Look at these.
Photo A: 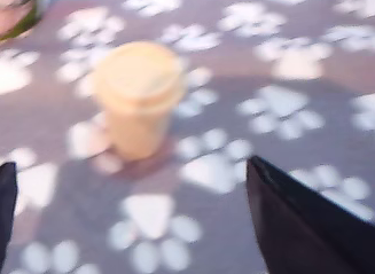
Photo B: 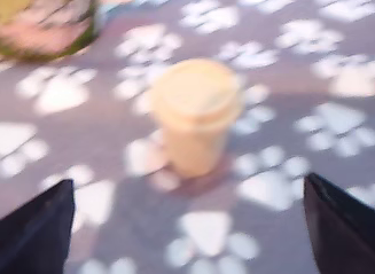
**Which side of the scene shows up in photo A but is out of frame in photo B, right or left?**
right

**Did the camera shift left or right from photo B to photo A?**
right

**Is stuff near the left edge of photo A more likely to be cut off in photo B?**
no

